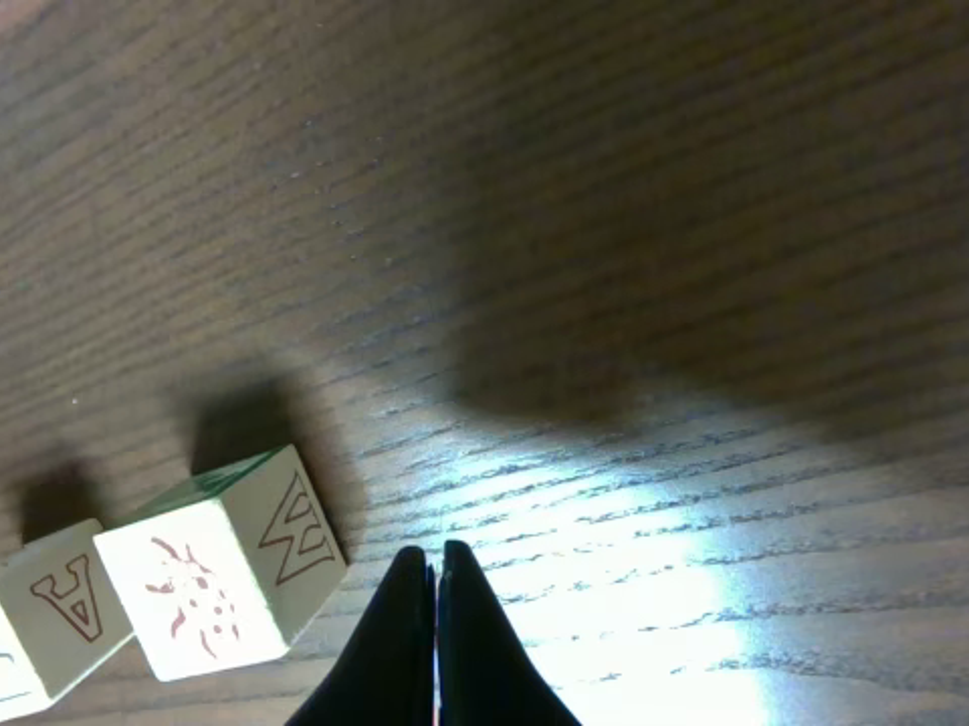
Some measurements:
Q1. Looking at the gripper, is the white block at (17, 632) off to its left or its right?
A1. left

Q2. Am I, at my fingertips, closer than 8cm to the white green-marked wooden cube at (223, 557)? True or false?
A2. true

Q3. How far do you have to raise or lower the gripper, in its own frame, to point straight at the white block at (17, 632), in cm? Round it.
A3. down by 3cm

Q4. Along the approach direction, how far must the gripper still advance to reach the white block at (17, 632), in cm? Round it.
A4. ~2cm

